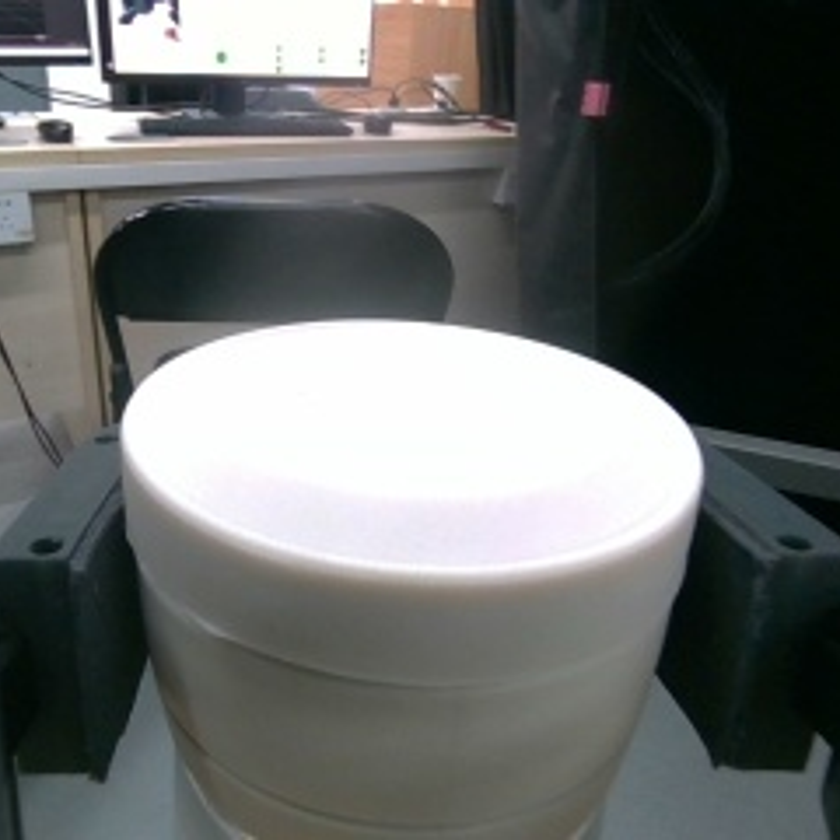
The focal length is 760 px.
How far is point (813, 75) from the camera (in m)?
1.147
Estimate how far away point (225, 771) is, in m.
0.075
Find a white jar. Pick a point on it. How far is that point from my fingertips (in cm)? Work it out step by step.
Where the fingertips would meet: at (376, 472), depth ≈ 11.4 cm
White jar: at (411, 579), depth ≈ 6.0 cm
Ahead = object depth − fingertip depth = 6.0 − 11.4 = -5.4 cm
Right of the fingertips ≈ -0.2 cm
Down from the fingertips ≈ 0.5 cm
Straight-line distance = √(ahead² + right² + down²) = √((-5.4)² + (-0.2)² + 0.5²) = 5.4 cm
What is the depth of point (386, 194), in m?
1.641
